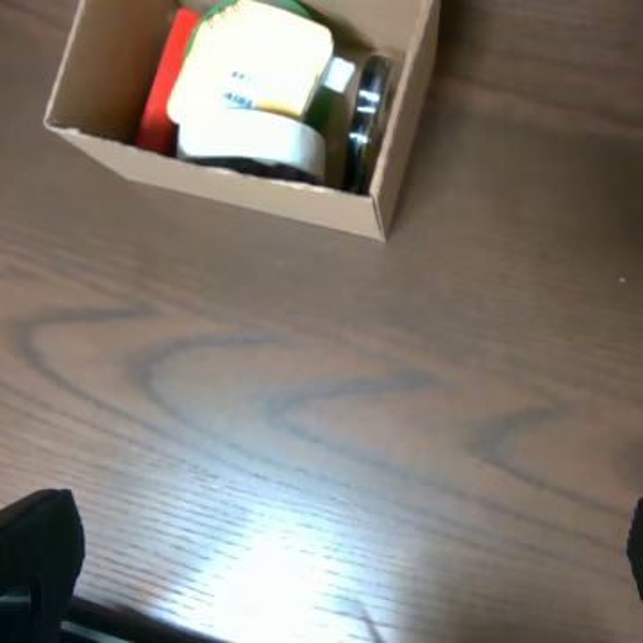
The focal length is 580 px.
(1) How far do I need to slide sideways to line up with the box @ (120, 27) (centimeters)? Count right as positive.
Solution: -14
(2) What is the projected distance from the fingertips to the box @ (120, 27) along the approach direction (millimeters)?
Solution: 318
